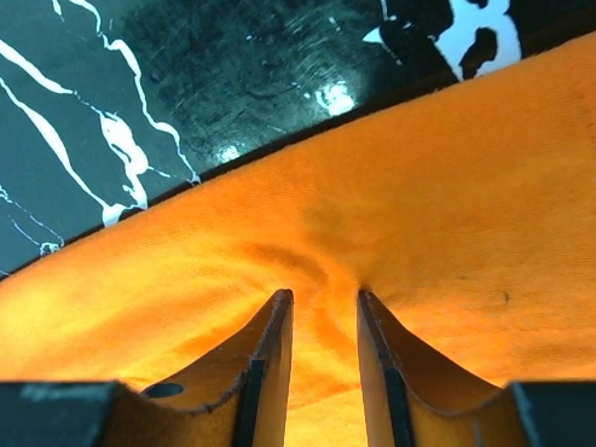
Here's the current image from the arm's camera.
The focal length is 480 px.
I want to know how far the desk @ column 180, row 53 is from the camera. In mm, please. 125mm
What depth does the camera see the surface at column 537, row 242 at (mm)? 119mm
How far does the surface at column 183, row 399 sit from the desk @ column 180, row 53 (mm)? 90mm
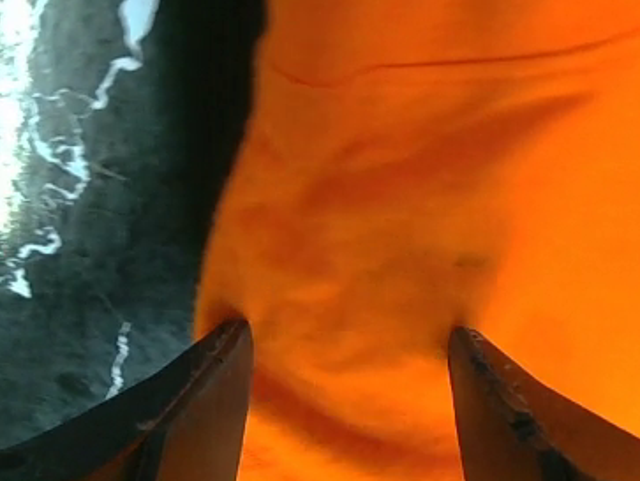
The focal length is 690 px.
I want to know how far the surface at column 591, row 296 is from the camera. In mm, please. 158mm
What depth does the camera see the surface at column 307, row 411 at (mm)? 161mm
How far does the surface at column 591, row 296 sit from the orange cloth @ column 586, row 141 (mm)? 40mm
